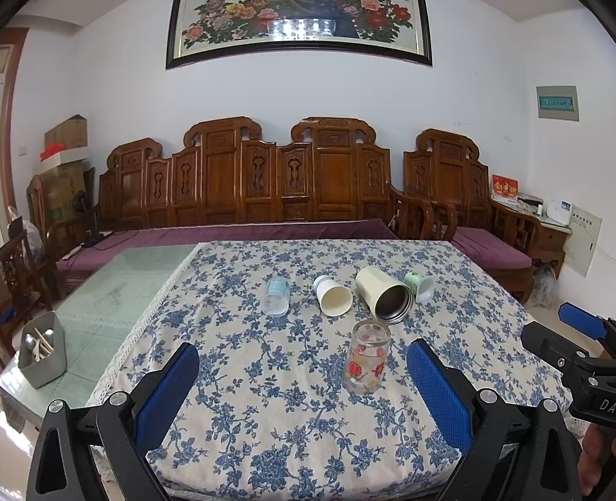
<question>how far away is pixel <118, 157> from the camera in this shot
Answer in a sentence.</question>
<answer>The range from the camera to pixel <118, 157> is 4.7 feet.</answer>
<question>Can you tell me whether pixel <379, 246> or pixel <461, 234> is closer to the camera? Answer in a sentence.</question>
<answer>Depth-wise, of pixel <379, 246> and pixel <461, 234>, the nearer is pixel <379, 246>.</answer>
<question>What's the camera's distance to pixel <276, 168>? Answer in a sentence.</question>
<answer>In camera coordinates, pixel <276, 168> has a depth of 5.0 feet.</answer>
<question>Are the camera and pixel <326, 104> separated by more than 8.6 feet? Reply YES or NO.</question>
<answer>NO.</answer>
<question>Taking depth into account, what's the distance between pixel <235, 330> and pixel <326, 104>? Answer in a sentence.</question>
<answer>The Euclidean distance from pixel <235, 330> to pixel <326, 104> measures 4.9 feet.</answer>
